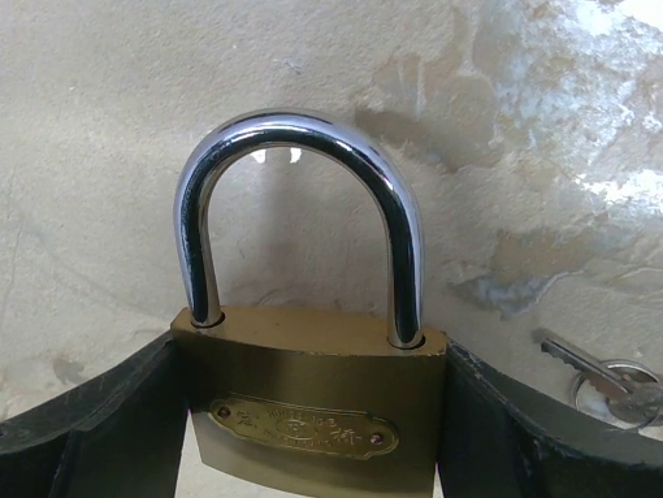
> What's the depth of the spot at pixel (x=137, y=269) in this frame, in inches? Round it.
6 in
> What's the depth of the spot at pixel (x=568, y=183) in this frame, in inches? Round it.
5 in
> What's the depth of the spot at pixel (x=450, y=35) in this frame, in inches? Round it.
5 in
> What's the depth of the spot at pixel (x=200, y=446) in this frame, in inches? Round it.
5 in
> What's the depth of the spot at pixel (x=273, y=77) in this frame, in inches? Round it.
5 in
